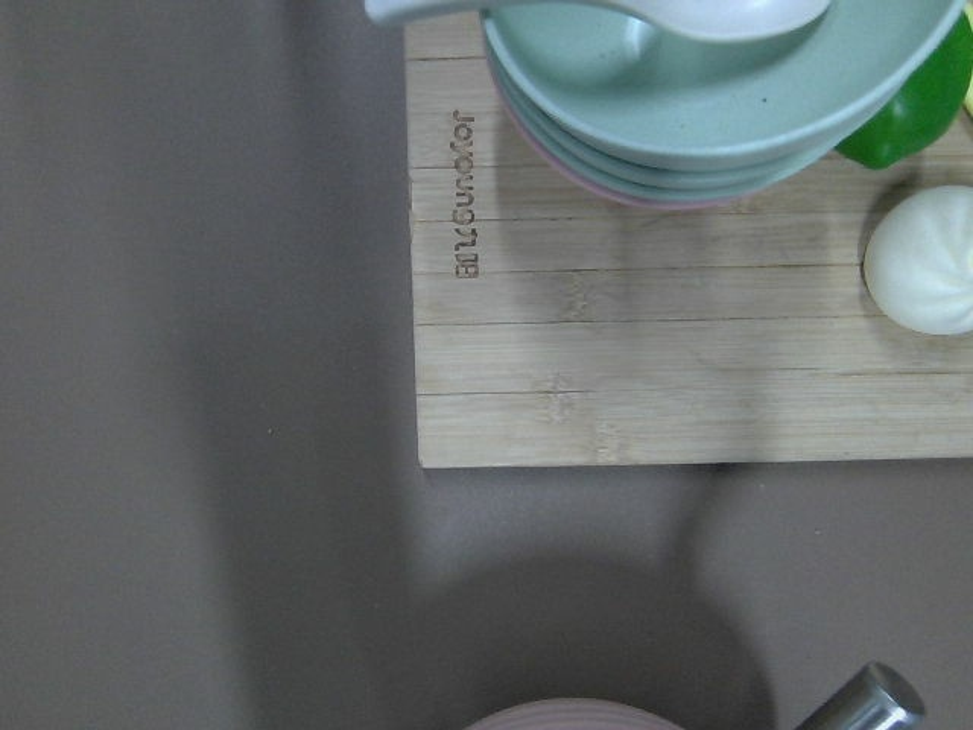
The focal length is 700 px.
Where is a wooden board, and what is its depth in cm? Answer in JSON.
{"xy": [613, 335], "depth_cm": 31.2}
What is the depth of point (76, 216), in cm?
32.2
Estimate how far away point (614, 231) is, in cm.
30.8
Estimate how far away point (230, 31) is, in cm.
31.3
